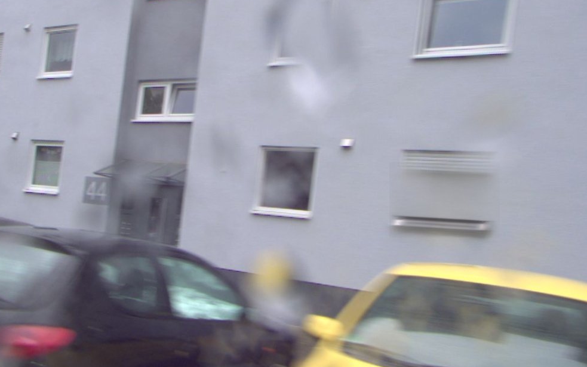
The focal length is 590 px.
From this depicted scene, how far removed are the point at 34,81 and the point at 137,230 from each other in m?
4.86

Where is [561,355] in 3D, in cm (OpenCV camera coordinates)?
(161, 101, 369)

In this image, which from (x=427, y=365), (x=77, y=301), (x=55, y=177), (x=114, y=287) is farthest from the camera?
(x=55, y=177)

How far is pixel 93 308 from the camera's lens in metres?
3.23

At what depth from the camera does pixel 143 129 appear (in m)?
13.2

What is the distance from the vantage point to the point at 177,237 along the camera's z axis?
1247 centimetres

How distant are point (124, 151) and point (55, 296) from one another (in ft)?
34.8

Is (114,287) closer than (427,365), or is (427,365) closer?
(114,287)

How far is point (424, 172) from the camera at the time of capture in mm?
10095

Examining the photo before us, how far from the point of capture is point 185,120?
1280cm

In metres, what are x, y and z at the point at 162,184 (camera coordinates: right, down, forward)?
(-2.87, 0.01, 12.68)

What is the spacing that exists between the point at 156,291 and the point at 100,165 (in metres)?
10.00

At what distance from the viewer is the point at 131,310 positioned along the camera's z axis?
376 centimetres

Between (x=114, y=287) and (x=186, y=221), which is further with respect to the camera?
(x=186, y=221)

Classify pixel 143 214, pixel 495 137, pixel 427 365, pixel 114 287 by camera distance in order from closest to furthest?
pixel 114 287, pixel 427 365, pixel 495 137, pixel 143 214

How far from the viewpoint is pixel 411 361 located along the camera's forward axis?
12.8 feet

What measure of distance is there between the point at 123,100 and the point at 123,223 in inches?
105

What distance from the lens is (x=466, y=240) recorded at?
962 centimetres

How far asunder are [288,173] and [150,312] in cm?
1085

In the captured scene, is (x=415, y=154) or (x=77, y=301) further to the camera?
(x=415, y=154)

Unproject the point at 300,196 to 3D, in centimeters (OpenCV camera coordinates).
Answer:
(14, 32, 1442)

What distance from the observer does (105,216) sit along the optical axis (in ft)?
42.4

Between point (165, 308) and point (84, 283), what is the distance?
0.66 metres
